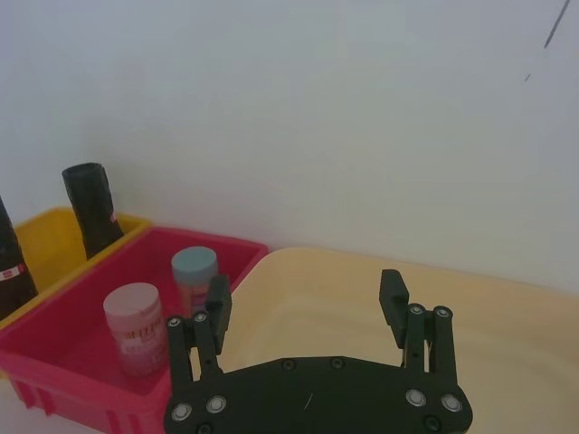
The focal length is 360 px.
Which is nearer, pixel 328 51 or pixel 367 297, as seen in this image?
pixel 328 51

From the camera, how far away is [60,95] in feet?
1.579

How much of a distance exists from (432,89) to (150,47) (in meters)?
0.318

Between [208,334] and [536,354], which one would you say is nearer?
[208,334]

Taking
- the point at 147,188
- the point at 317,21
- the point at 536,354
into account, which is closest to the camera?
the point at 317,21

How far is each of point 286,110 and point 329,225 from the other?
14.4 cm

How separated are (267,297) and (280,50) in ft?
0.895

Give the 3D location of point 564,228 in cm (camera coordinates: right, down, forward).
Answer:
(25.8, 1.1, 33.2)

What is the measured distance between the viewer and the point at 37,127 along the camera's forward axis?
51.9 centimetres

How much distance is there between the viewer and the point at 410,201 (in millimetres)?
380

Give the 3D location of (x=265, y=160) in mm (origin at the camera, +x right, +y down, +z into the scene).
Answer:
(-31, -67, 424)

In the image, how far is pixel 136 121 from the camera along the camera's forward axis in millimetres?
460

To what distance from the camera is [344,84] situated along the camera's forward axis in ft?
1.152

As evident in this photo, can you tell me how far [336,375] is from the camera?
0.111 m

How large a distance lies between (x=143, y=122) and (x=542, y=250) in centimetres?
47.9

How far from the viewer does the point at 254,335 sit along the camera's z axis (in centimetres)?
39.2

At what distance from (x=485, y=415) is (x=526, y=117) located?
0.262 m

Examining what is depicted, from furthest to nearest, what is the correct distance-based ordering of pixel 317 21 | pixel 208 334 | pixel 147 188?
pixel 147 188 > pixel 317 21 > pixel 208 334

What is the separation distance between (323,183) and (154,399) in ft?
0.880

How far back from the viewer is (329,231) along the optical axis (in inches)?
17.11

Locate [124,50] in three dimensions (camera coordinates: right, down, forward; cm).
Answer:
(-20.1, -20.1, 42.5)

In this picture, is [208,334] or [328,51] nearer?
[208,334]

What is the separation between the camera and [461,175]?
348mm
